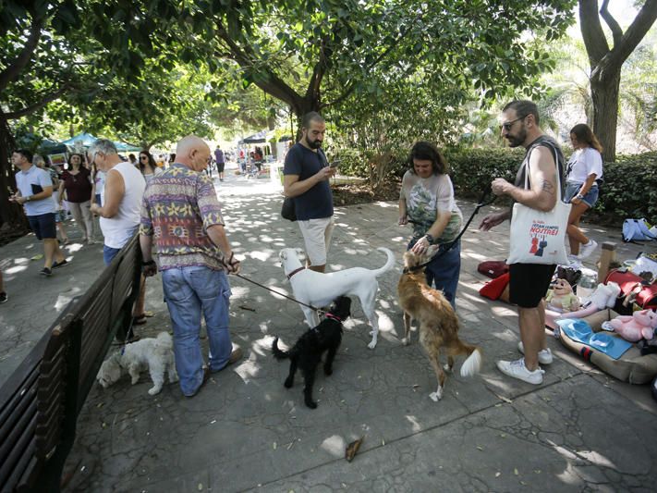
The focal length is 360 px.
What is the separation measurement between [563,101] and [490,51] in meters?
12.7

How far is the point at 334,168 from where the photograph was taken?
364 centimetres

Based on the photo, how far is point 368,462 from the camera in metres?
2.26

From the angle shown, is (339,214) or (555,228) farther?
(339,214)

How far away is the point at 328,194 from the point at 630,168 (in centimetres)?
665

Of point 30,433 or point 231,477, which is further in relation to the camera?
point 231,477

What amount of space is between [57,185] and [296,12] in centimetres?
850

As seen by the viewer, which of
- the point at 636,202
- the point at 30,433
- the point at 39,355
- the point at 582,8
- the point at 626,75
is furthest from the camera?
the point at 626,75

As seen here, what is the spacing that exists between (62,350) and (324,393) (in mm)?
1872

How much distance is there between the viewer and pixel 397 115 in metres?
9.83

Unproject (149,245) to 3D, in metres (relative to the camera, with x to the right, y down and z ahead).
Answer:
(-1.47, -0.01, 2.91)

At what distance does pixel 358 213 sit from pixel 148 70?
19.0 feet

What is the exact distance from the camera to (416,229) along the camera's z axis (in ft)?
11.6

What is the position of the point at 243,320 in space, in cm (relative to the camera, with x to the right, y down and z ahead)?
(-97, 84, 405)

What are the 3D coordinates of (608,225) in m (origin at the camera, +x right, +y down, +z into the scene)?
(5.63, -0.43, 7.23)

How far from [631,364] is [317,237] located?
286 centimetres

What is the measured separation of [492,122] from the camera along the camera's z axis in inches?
728

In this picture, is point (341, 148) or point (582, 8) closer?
point (582, 8)

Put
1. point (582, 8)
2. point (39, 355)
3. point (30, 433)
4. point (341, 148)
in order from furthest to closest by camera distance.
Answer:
point (341, 148) → point (582, 8) → point (39, 355) → point (30, 433)

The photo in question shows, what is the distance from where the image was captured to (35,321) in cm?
427

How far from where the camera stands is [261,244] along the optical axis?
698cm

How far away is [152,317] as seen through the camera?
13.8ft

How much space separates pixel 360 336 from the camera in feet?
12.1
